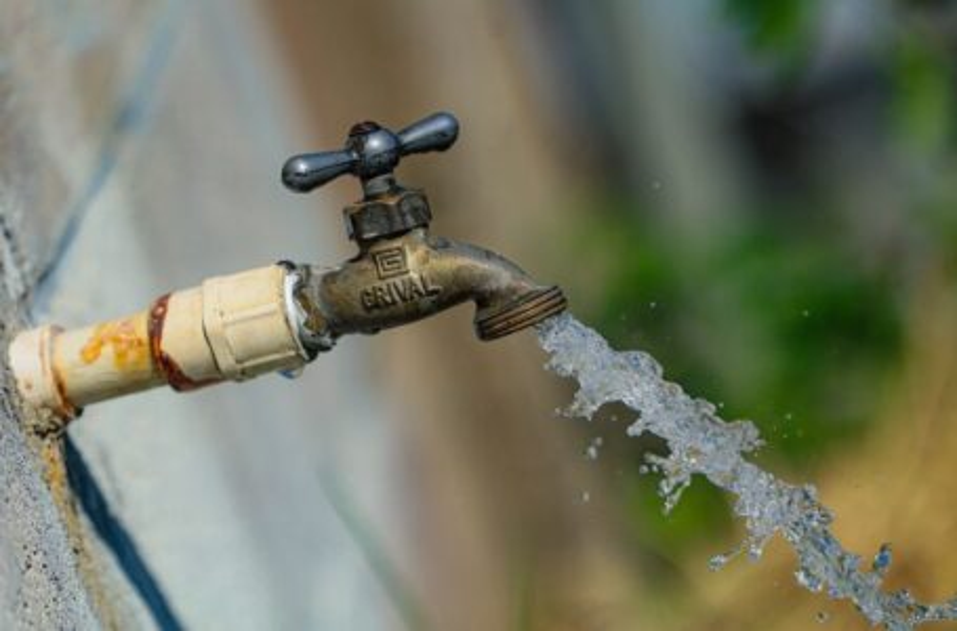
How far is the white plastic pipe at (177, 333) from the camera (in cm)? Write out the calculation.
Edges: (13, 376), (293, 314)
True size ≈ 8.0 cm
Size in the image = √((293 - 13)² + (376 - 314)²) = 287 px
Focal length ≈ 4200 px
Depth = focal length × true size / size in the image = 4200 × 8.0 / 287 = 117.1 cm
